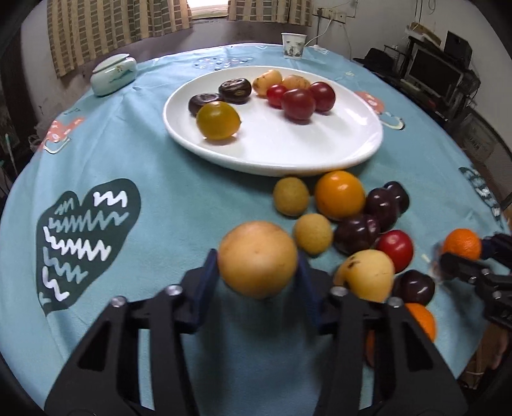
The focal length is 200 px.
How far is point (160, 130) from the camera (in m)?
0.207
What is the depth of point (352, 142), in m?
0.193
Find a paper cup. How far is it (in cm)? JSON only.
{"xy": [294, 42], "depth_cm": 40.3}
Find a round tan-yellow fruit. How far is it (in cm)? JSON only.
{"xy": [258, 256], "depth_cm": 9.5}
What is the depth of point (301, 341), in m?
0.092
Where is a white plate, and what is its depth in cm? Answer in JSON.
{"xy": [269, 145], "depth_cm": 18.6}
